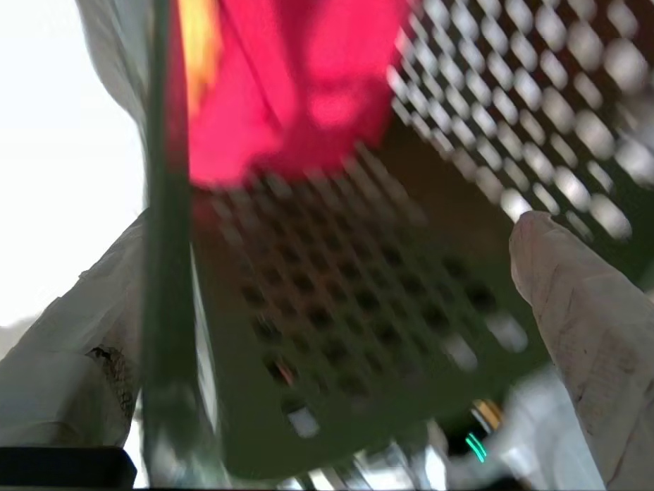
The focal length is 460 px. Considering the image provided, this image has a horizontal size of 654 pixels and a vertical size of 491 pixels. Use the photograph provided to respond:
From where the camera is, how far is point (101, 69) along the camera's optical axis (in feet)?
1.255

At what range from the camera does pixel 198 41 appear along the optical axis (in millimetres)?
277

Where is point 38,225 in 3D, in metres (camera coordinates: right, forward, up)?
(-0.284, 0.433, 0.020)

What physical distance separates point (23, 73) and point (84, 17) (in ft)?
0.218

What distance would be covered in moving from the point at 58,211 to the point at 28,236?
4.0 centimetres

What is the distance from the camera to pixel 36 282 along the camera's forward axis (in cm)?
46.9

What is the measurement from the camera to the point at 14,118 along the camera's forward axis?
36.9 centimetres

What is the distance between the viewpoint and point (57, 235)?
1.473 feet

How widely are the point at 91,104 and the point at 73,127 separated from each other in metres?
0.027

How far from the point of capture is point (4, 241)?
425 millimetres

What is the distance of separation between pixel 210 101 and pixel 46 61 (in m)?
0.161

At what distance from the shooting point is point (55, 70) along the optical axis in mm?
365

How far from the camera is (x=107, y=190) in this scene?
0.449m

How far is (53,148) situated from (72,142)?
0.056 feet

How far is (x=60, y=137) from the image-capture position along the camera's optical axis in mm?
397

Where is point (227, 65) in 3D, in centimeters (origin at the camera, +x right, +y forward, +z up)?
(-6.5, 29.7, 11.7)

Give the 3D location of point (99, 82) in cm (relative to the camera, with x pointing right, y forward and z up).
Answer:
(-19.8, 38.8, 14.1)

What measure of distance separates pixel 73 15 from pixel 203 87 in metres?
0.147
